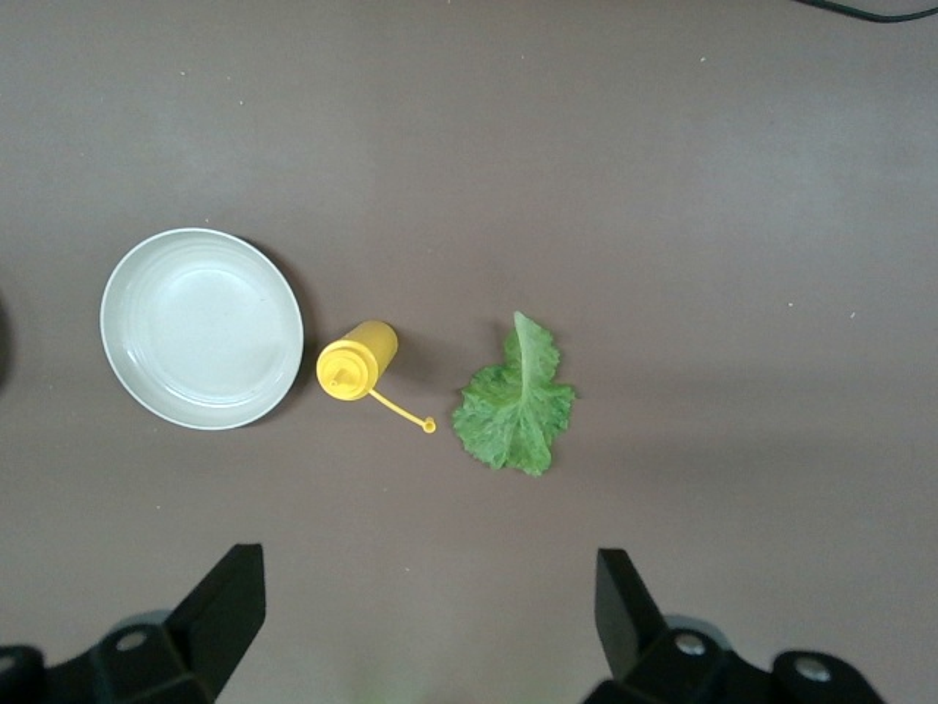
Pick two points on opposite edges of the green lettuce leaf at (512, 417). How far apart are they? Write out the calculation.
True size ~ 13.8 cm
Endpoints: (484, 461), (558, 350)
Size in the image = sqrt((558 - 484)**2 + (461 - 350)**2) = 133 px
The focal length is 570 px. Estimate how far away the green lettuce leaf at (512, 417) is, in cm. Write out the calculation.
Depth = focal length * true size / size in the image = 570 * 13.8 / 133 = 59.1 cm
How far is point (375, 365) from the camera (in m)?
0.44
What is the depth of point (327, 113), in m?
0.53
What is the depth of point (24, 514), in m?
0.61
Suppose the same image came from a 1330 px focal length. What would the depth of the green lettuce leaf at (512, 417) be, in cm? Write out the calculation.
Depth = focal length * true size / size in the image = 1330 * 13.8 / 133 = 138.0 cm
